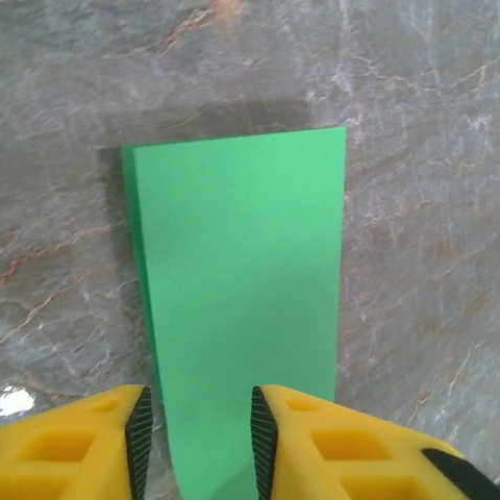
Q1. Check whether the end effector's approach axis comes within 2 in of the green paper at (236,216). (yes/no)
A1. Yes

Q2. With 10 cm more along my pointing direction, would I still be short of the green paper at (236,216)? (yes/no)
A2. No

